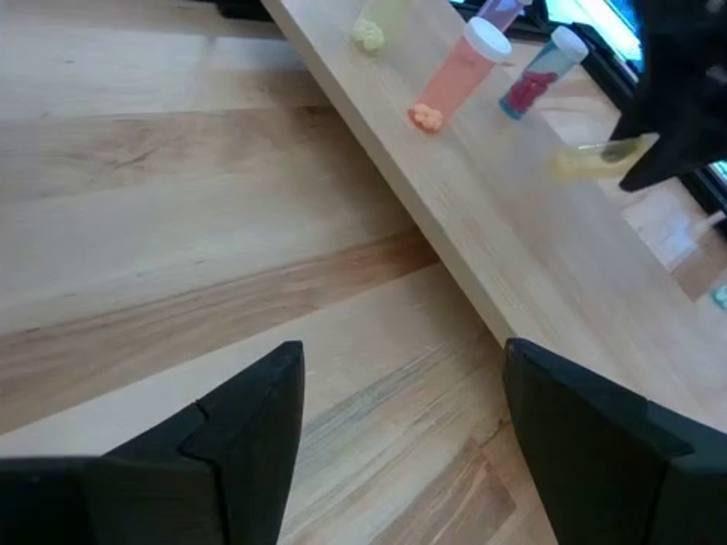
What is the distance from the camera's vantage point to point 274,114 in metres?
0.305

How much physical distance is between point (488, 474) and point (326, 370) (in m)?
0.098

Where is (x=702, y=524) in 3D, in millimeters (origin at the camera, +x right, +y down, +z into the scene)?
(36, 27, 52)

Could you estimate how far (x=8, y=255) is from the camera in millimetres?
185

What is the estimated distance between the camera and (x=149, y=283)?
20.8 cm

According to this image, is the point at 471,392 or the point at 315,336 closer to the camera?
the point at 315,336

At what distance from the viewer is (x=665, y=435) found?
0.063 meters

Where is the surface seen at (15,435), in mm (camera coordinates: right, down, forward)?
(-115, 54, 158)

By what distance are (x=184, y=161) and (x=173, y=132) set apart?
1.9cm

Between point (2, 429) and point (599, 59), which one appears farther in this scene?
point (599, 59)

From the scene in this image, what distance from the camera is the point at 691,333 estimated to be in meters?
0.328

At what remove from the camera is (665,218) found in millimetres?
537

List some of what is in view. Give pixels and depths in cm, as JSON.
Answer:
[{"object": "shelf", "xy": [521, 227], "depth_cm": 29.1}, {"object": "held bottle", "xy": [602, 152], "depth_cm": 31.5}, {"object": "yellow bottle", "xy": [377, 23], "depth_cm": 31.3}]

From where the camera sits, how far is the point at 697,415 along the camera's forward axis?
281 millimetres

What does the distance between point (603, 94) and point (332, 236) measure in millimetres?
560

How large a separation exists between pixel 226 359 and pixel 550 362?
0.493 ft

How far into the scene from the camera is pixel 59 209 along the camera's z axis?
0.669ft

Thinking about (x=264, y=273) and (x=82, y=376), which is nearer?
(x=82, y=376)
